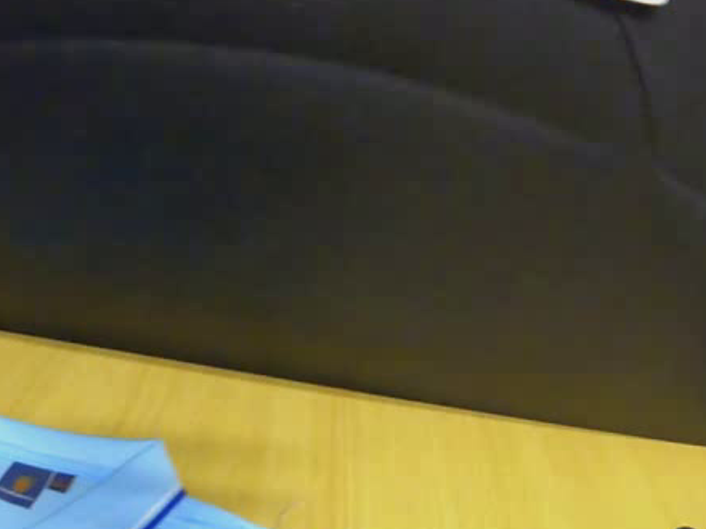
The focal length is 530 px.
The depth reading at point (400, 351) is 32.8 centimeters.
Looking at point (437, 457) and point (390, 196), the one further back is point (437, 457).
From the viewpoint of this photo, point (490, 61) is 20.6 centimeters away.
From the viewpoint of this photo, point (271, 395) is 33.7 centimeters away.
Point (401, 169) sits 24.1 centimeters from the camera.
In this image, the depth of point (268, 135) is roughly 22.7 centimeters.
